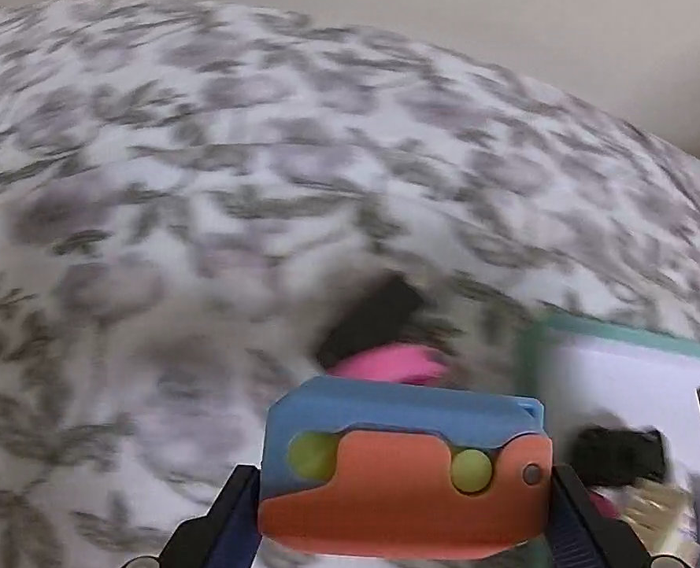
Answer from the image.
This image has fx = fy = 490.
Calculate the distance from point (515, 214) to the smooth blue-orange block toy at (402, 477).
26.9 centimeters
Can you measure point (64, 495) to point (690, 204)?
56.3 centimeters
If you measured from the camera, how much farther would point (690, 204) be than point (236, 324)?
15.1 centimeters
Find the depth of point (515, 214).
32.8 centimeters
